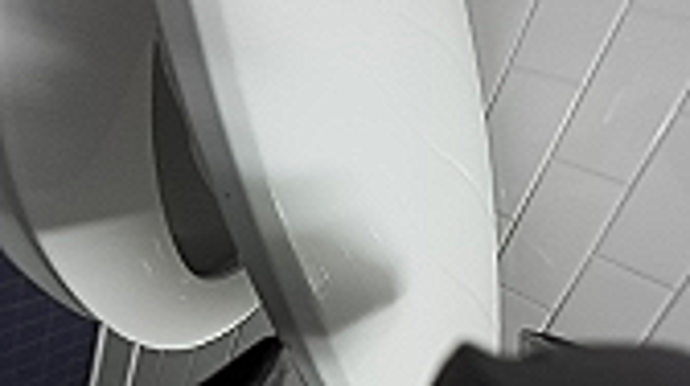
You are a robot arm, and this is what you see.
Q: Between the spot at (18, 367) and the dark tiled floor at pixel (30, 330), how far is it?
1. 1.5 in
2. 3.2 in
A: 2.
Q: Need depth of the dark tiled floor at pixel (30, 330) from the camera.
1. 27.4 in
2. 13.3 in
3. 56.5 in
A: 1.
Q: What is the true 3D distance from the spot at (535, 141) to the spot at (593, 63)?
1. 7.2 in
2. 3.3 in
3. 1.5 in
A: 2.
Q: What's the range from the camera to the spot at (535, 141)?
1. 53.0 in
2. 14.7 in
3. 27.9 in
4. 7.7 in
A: 2.
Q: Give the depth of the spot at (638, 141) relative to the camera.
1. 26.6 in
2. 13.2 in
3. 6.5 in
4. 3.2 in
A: 2.
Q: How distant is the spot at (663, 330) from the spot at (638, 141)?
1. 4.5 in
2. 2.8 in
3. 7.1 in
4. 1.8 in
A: 3.
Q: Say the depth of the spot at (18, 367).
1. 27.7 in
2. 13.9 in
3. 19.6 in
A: 1.
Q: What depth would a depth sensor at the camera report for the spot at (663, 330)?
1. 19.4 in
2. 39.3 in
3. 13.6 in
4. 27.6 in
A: 3.
